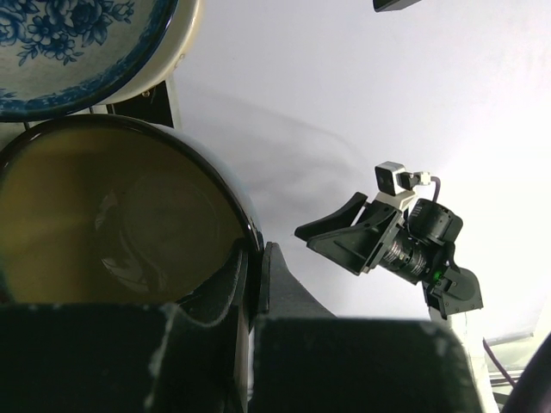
more distant: pixel column 90, row 195 or pixel column 241, row 78 = pixel column 241, row 78
more distant: pixel column 492, row 56 or the dark-rimmed bowl near column 112, row 224 = pixel column 492, row 56
more distant: pixel column 436, row 334 or pixel column 311, row 277 = pixel column 311, row 277
more distant: pixel column 519, row 304 or pixel column 179, row 284 = pixel column 519, row 304
range the dark-rimmed bowl near column 112, row 224 to pixel column 241, row 78 = 48 centimetres
